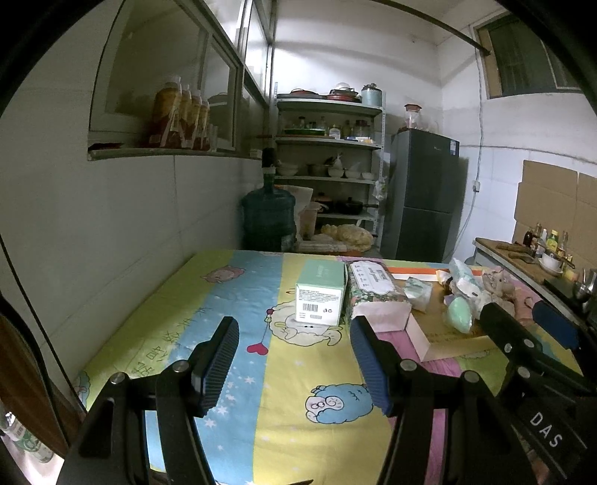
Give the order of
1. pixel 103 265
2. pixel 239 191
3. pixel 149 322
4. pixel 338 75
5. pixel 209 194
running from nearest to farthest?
pixel 103 265 < pixel 149 322 < pixel 209 194 < pixel 239 191 < pixel 338 75

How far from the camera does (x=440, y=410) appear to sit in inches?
6.83

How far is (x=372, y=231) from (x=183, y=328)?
2097 millimetres

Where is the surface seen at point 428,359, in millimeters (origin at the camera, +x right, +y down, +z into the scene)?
(173, 131, 245)

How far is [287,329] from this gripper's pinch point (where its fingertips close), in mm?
196

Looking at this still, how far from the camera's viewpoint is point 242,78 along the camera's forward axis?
1.00 m

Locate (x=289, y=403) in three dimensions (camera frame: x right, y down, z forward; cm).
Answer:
(-0.7, 14.8, 20.5)

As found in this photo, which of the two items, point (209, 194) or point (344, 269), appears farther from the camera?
point (209, 194)

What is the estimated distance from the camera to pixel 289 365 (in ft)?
0.84

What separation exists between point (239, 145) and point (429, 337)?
136.5 cm

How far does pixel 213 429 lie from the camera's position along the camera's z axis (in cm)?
16.2

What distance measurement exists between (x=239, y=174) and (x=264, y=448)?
1.07 meters

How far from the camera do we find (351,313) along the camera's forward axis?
302mm

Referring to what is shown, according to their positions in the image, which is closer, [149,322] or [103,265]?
[103,265]

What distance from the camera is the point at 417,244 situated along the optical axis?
199.5 centimetres

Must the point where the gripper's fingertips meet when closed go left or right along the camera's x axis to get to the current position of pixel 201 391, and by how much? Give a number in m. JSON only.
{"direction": "left", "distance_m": 0.032}

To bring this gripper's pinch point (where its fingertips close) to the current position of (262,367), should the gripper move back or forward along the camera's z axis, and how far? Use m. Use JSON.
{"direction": "forward", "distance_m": 0.119}

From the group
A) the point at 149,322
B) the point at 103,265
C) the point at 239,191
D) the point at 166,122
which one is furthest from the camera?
the point at 239,191

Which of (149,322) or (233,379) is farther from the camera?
(149,322)

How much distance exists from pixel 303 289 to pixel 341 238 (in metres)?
1.16

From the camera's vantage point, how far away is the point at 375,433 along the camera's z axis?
164mm

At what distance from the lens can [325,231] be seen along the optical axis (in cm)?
170.3

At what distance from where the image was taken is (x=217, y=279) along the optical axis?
0.45m

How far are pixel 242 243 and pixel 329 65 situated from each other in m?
2.21

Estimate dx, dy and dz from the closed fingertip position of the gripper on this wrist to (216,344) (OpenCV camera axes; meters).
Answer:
(-0.033, 0.001, -0.043)

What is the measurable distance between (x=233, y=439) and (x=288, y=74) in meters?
2.74

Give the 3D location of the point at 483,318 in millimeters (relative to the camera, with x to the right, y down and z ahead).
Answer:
(118, 37, 106)
